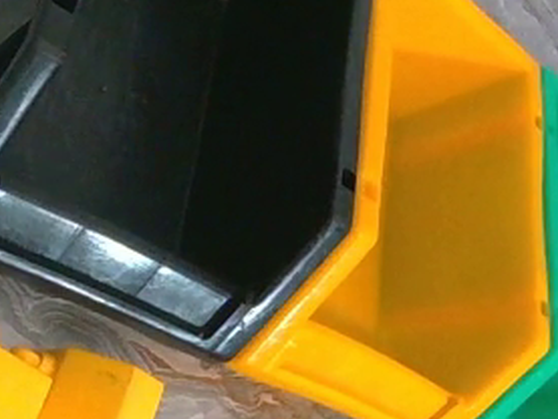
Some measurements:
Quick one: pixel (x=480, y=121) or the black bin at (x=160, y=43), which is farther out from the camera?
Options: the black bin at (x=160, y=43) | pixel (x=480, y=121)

pixel (x=480, y=121)

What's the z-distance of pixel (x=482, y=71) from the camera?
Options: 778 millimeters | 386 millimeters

386 millimeters

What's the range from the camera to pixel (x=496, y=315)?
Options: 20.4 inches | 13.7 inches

13.7 inches

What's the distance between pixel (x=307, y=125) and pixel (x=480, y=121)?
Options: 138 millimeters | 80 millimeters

138 millimeters

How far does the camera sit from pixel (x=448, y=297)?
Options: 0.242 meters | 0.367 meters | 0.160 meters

0.367 meters

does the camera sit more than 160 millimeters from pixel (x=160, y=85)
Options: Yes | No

Yes

